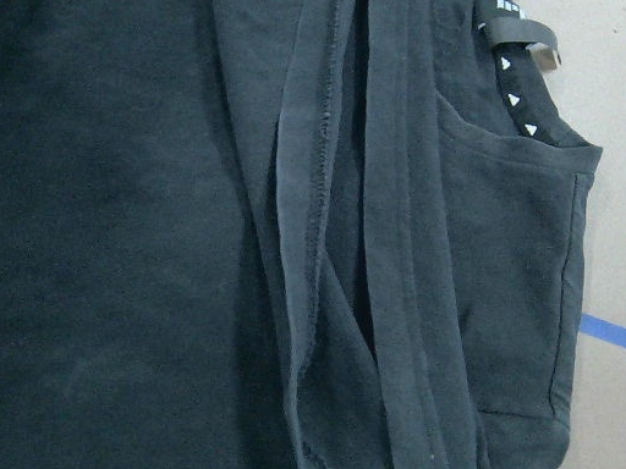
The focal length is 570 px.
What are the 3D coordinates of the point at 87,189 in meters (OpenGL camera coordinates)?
(-0.094, 0.019, -0.239)

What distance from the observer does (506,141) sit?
0.288 metres

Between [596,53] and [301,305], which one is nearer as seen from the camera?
[301,305]

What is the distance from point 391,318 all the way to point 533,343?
67mm

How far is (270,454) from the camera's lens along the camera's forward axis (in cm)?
21.6

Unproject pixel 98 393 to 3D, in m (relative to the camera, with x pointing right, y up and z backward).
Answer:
(-0.080, -0.060, -0.213)

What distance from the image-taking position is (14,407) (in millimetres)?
207

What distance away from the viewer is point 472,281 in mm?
259

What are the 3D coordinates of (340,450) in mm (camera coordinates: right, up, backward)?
(11, -85, -220)

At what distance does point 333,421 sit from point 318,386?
1.5 centimetres

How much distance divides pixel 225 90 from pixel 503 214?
14.6 cm

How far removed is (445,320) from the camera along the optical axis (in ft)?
0.810

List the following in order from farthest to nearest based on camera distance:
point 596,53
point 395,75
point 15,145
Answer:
1. point 596,53
2. point 395,75
3. point 15,145

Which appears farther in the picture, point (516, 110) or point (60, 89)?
point (516, 110)

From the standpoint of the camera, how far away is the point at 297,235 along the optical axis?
23.4 cm

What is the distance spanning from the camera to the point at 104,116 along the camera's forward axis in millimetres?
252

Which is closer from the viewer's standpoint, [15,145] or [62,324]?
[62,324]

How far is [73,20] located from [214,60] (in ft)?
0.216

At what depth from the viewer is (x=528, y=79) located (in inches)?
11.95

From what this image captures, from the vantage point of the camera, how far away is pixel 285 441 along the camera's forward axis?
21.9 cm

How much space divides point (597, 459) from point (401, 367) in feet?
0.328

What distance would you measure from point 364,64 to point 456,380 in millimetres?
161

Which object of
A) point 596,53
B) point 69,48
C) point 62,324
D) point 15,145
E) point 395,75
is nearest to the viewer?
point 62,324
